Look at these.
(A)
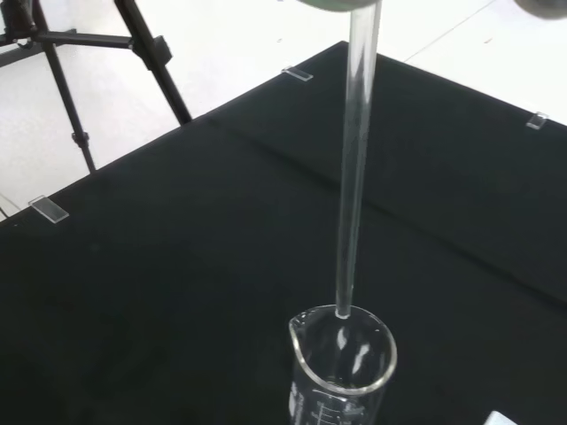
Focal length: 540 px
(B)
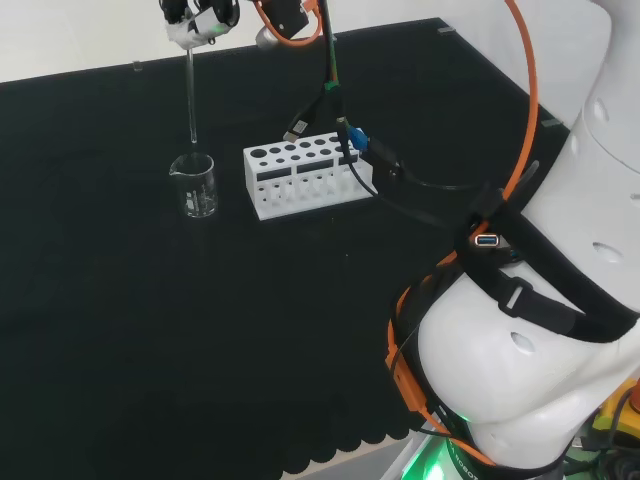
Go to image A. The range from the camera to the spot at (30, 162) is 76.2 inches.
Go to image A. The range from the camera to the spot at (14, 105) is 86.5 inches.
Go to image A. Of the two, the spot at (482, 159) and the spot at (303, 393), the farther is the spot at (482, 159).
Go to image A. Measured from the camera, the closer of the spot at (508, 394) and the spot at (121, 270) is the spot at (508, 394).
